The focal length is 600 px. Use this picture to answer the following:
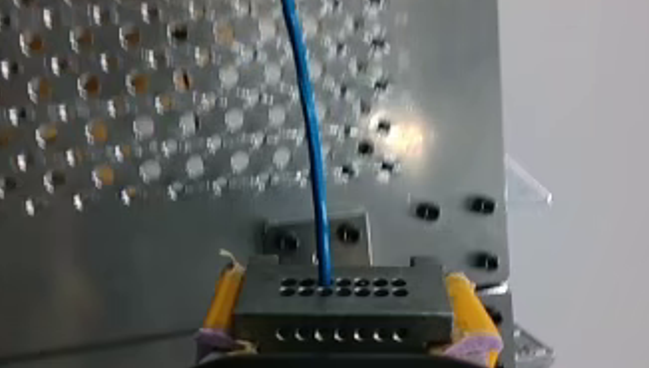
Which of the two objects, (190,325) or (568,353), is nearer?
(190,325)

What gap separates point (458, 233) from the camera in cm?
30.2

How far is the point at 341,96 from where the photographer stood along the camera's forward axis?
0.933 ft

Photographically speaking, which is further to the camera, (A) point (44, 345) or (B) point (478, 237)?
(B) point (478, 237)

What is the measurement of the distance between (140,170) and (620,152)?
260 mm

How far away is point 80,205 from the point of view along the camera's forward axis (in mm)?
269

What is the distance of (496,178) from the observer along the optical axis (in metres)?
0.30

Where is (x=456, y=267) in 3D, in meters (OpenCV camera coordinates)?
(0.068, 0.043, 0.305)

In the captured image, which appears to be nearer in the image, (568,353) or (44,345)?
(44,345)

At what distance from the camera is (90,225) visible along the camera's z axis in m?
0.27

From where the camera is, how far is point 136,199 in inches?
10.71

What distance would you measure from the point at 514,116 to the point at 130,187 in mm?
200

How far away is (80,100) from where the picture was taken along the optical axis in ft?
0.87

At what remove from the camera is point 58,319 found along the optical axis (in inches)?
10.71

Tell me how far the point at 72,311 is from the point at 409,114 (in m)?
0.18

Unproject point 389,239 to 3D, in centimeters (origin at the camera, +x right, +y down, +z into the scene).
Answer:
(3.2, 2.8, 29.5)

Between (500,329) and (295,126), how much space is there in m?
0.15

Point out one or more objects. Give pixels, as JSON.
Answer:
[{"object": "blue cable", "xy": [309, 134]}, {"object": "black connector block", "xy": [341, 305]}]
